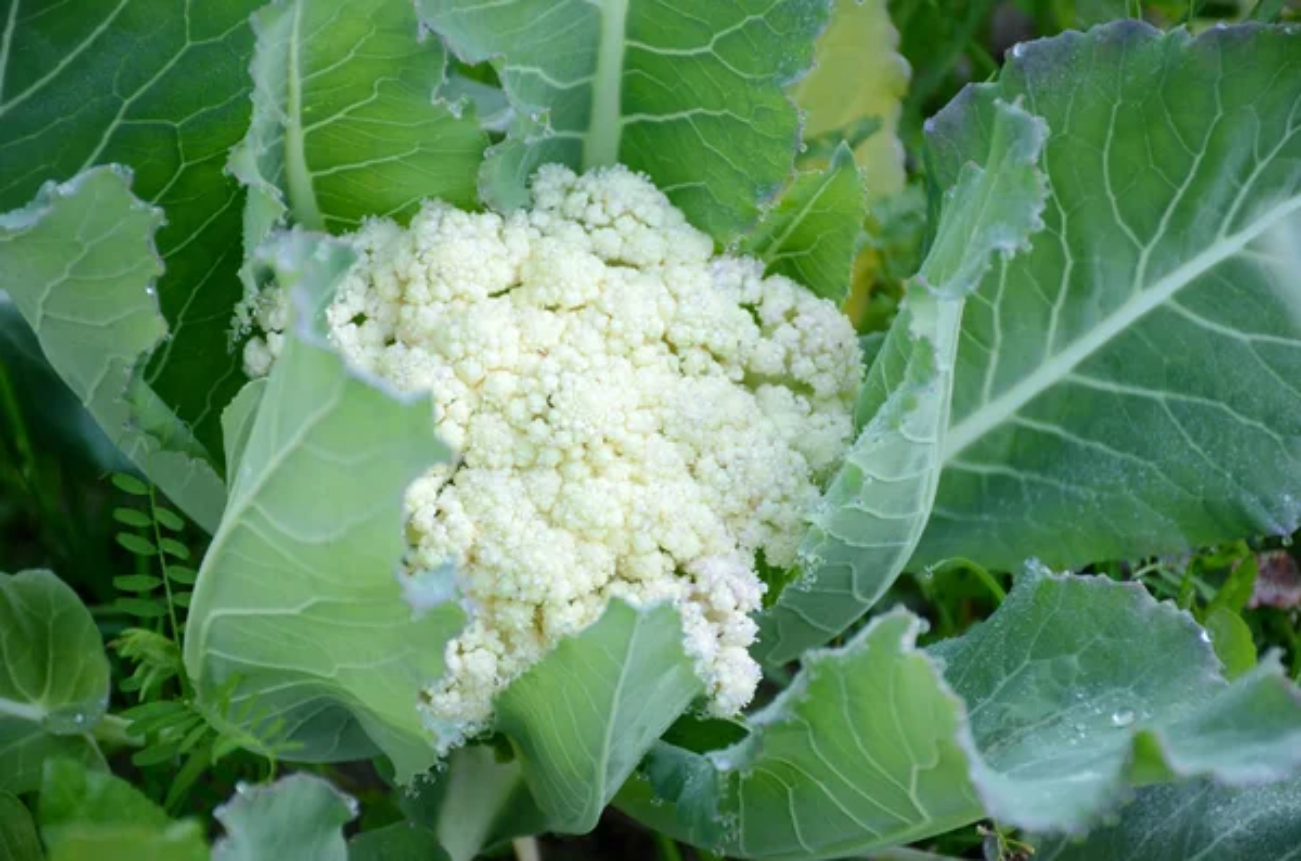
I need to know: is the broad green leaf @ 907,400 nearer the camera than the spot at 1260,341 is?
yes
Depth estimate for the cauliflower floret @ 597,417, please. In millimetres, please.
659 millimetres
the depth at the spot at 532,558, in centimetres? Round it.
64 centimetres
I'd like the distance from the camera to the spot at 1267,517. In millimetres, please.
736 millimetres
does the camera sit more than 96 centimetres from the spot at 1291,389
no
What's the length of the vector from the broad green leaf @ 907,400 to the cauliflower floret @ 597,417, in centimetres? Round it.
10 centimetres
